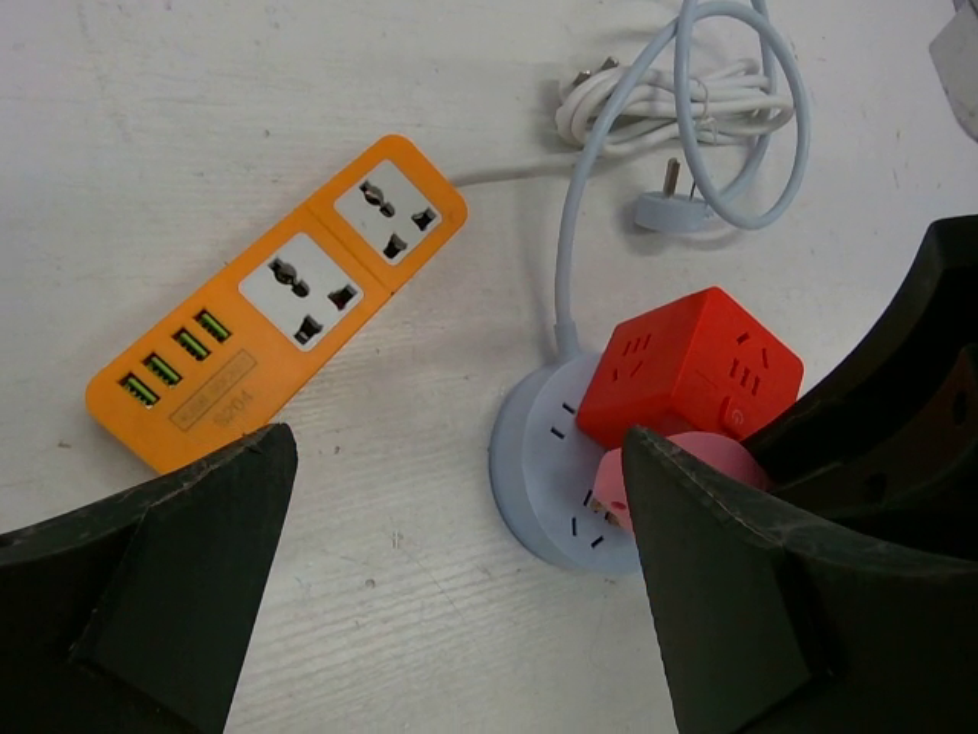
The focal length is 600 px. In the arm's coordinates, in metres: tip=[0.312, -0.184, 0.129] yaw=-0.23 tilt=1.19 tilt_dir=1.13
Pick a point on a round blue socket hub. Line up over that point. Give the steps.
Round blue socket hub: pixel (541, 459)
Where the gripper would land: (339, 473)
Error right in the picture ≈ 0.078 m
Error up in the picture ≈ 0.007 m
Picture right, in the arm's axes = (cos(yaw), sin(yaw)) = (cos(-0.23), sin(-0.23)) = (0.974, -0.228)
Picture up, in the arm's axes = (-sin(yaw), cos(yaw)) = (0.228, 0.974)
Move = error right * picture right + error up * picture up = 0.078 * (0.974, -0.228) + 0.007 * (0.228, 0.974) = (0.078, -0.011) m
New position = tip + move = (0.312, -0.184) + (0.078, -0.011) = (0.390, -0.195) m
Distance to move = sqrt(0.078^2 + (-0.011)^2) = 0.079 m
Lined up to begin with (within 0.02 m)? 0.079 >= 0.02, so no
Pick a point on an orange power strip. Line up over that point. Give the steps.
Orange power strip: pixel (236, 350)
Where the gripper would land: (339, 473)
Error right in the picture ≈ -0.047 m
Error up in the picture ≈ 0.037 m
Picture right, in the arm's axes = (cos(yaw), sin(yaw)) = (cos(-0.23), sin(-0.23)) = (0.974, -0.228)
Picture up, in the arm's axes = (-sin(yaw), cos(yaw)) = (0.228, 0.974)
Move = error right * picture right + error up * picture up = -0.047 * (0.974, -0.228) + 0.037 * (0.228, 0.974) = (-0.037, 0.047) m
New position = tip + move = (0.312, -0.184) + (-0.037, 0.047) = (0.275, -0.137) m
Distance to move = sqrt((-0.037)^2 + 0.047^2) = 0.060 m
Lined up to begin with (within 0.02 m)? 0.060 >= 0.02, so no
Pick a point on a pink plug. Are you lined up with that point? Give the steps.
Pink plug: pixel (608, 488)
Where the gripper would land: (339, 473)
Error right in the picture ≈ 0.080 m
Error up in the picture ≈ -0.007 m
Picture right, in the arm's axes = (cos(yaw), sin(yaw)) = (cos(-0.23), sin(-0.23)) = (0.974, -0.228)
Picture up, in the arm's axes = (-sin(yaw), cos(yaw)) = (0.228, 0.974)
Move = error right * picture right + error up * picture up = 0.080 * (0.974, -0.228) + (-0.007) * (0.228, 0.974) = (0.076, -0.025) m
New position = tip + move = (0.312, -0.184) + (0.076, -0.025) = (0.388, -0.209) m
Distance to move = sqrt(0.076^2 + (-0.025)^2) = 0.080 m
Lined up (within 0.02 m)? 0.080 >= 0.02, so no
